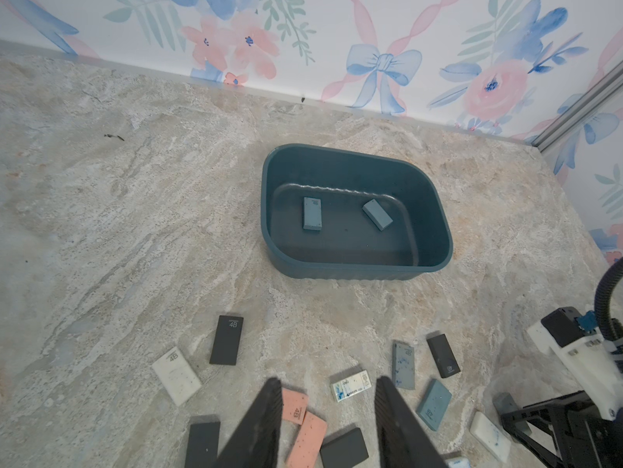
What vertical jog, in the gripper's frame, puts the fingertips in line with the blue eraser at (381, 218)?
Down: 66 millimetres.
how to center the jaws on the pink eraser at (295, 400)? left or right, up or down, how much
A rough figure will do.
Left: 35 millimetres, down: 165 millimetres.
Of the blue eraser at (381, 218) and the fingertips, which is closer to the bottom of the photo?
The fingertips.
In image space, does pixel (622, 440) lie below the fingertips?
Yes.
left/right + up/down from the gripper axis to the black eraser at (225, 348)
Left: 106 millimetres, down: 124 millimetres.
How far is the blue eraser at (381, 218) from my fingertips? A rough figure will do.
318 millimetres.
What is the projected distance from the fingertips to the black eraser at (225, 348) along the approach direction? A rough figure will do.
127 millimetres.
